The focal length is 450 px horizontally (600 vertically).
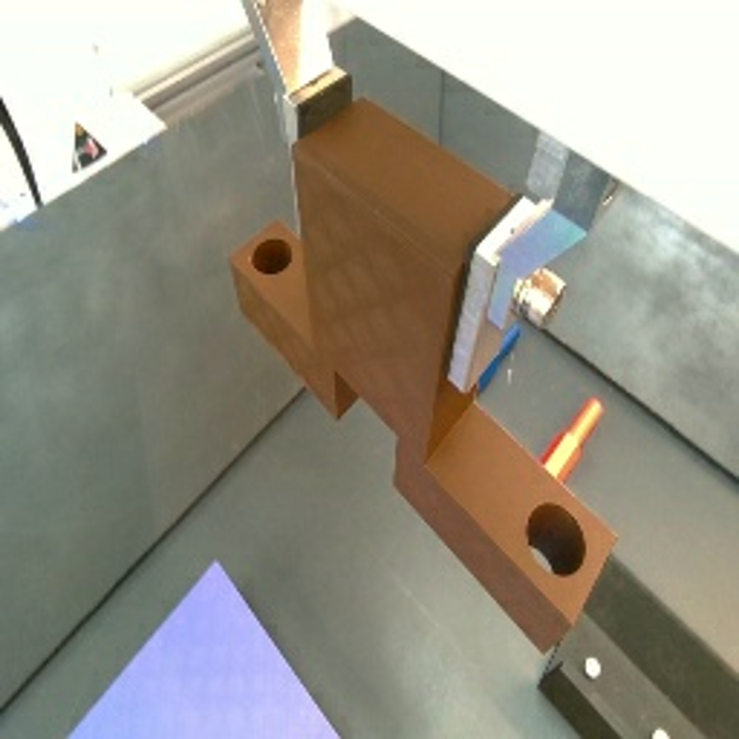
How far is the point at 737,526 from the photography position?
0.384m

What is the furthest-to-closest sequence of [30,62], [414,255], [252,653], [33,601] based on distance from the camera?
[30,62] > [33,601] > [252,653] > [414,255]

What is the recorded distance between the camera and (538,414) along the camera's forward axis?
17.21 inches

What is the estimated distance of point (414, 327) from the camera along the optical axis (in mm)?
140

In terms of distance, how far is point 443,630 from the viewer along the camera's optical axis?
0.346 m

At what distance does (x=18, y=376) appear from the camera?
0.313 meters

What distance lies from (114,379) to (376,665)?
10.19 inches

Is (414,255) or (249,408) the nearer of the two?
(414,255)

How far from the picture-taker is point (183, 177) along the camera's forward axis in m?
0.374

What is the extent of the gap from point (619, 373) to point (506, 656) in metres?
0.241

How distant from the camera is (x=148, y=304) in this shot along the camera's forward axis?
1.188ft

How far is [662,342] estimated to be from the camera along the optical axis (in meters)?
0.424

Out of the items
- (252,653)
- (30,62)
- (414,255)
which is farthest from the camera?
(30,62)

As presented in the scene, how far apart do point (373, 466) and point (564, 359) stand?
0.722 ft

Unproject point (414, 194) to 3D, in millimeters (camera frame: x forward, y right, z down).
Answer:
(132, 16, -39)

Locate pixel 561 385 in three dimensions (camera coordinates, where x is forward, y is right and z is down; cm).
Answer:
(45.3, 20.2, 0.9)

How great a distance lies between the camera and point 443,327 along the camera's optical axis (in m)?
0.129

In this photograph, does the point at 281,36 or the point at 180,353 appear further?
the point at 180,353

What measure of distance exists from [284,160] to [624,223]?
0.332 m

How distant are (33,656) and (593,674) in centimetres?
40.4

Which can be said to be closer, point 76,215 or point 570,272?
point 76,215

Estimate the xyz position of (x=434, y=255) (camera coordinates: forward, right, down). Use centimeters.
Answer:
(12.1, 2.0, -2.3)

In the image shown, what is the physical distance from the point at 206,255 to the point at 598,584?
1.220 feet
